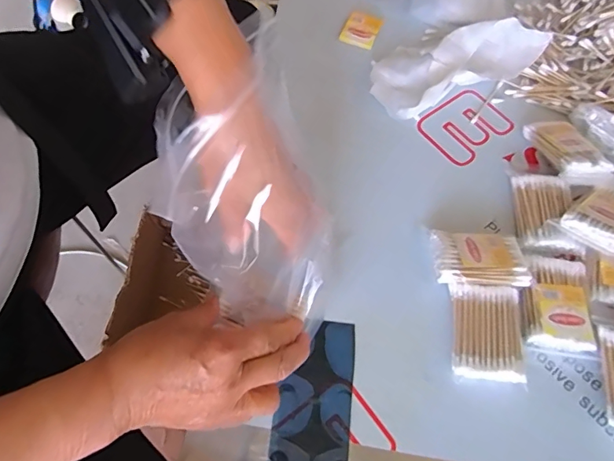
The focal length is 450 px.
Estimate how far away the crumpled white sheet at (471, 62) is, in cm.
49.7
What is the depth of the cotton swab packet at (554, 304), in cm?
38.1
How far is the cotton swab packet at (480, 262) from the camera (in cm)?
39.5
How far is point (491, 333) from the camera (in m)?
0.362
